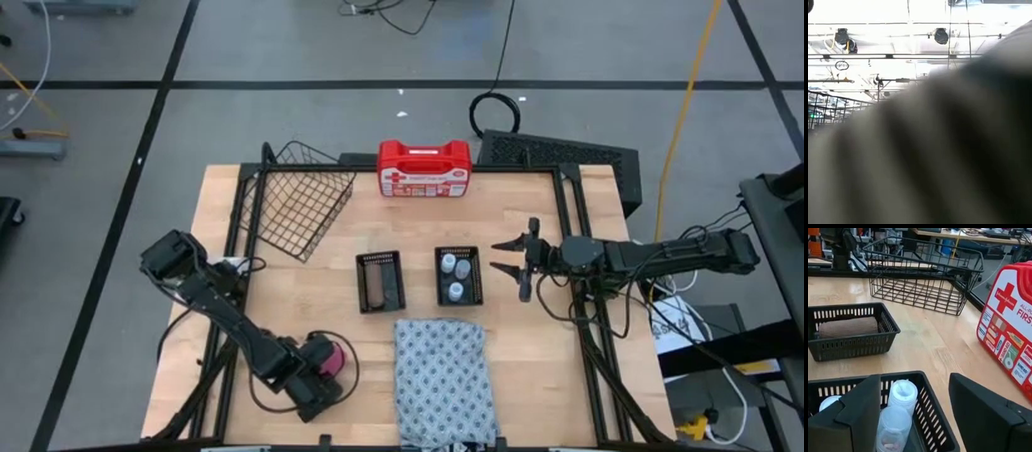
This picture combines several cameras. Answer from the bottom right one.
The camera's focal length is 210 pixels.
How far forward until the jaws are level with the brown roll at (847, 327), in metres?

0.28 metres

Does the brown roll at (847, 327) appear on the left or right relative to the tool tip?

Left

